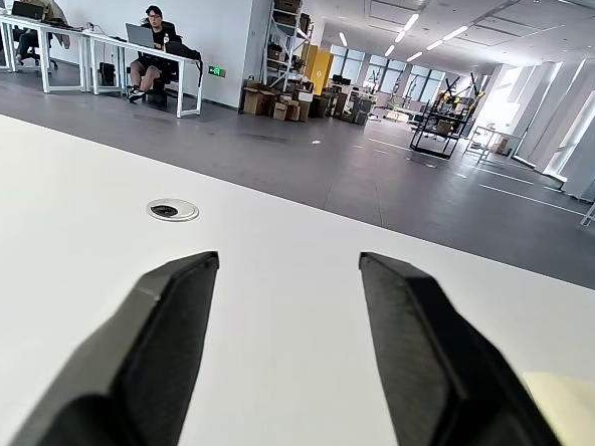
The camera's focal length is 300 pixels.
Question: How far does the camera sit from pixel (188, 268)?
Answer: approx. 7.7cm

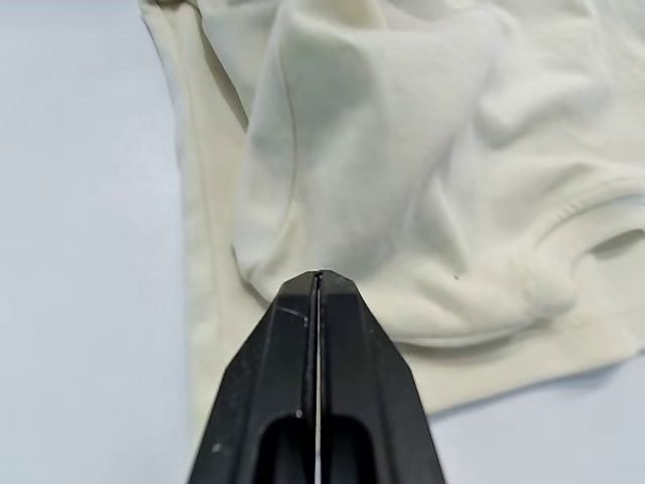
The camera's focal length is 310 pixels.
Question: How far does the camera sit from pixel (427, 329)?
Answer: approx. 12.1cm

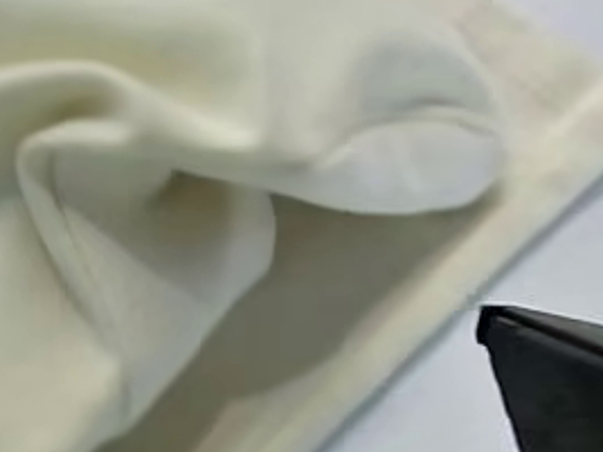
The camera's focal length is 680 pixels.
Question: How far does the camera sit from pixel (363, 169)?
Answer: approx. 13.0cm

